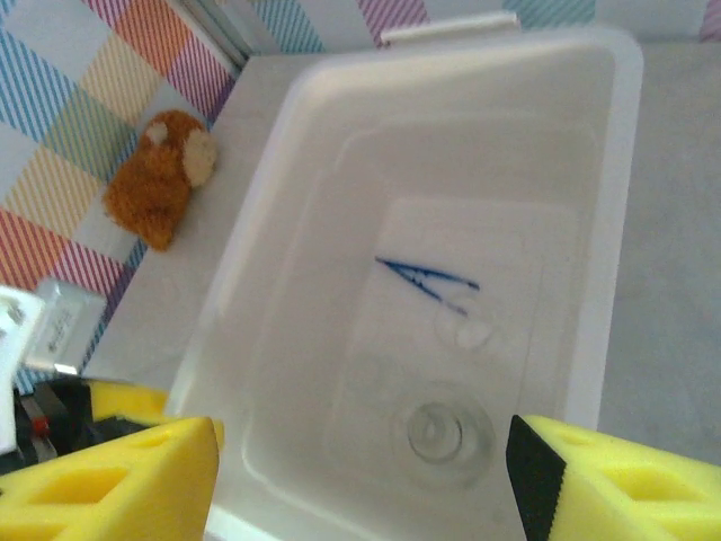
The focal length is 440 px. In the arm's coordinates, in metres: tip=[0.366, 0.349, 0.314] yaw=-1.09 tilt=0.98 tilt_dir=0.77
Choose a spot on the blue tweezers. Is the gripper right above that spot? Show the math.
Blue tweezers: pixel (414, 275)
Going straight down, the gripper lands at: (511, 475)
Offset right in the image: about -0.062 m
Offset up in the image: about 0.179 m
Image right, in the arm's axes = (cos(yaw), sin(yaw)) = (cos(-1.09), sin(-1.09)) = (0.462, -0.887)
Image up, in the arm's axes = (-sin(yaw), cos(yaw)) = (0.887, 0.462)
Move = offset right * image right + offset up * image up = -0.062 * (0.462, -0.887) + 0.179 * (0.887, 0.462) = (0.130, 0.138) m
Goal = tip + move = (0.366, 0.349) + (0.130, 0.138) = (0.496, 0.487) m
Length of the move = sqrt(0.130^2 + 0.138^2) = 0.190 m
Lined up (within 0.02 m)? 0.190 >= 0.02, so no
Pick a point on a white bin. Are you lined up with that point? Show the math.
White bin: pixel (471, 158)
Going straight down, the gripper lands at: (511, 475)
Offset right in the image: about 0.013 m, after correcting for the viewing angle (in raw pixels, the point is left of the landing spot)
Offset up in the image: about 0.244 m
Image right, in the arm's axes = (cos(yaw), sin(yaw)) = (cos(-1.09), sin(-1.09)) = (0.462, -0.887)
Image up, in the arm's axes = (-sin(yaw), cos(yaw)) = (0.887, 0.462)
Move = offset right * image right + offset up * image up = 0.013 * (0.462, -0.887) + 0.244 * (0.887, 0.462) = (0.222, 0.101) m
Goal = tip + move = (0.366, 0.349) + (0.222, 0.101) = (0.588, 0.450) m
Length of the move = sqrt(0.222^2 + 0.101^2) = 0.244 m
Lined up (within 0.02 m)? 0.244 >= 0.02, so no
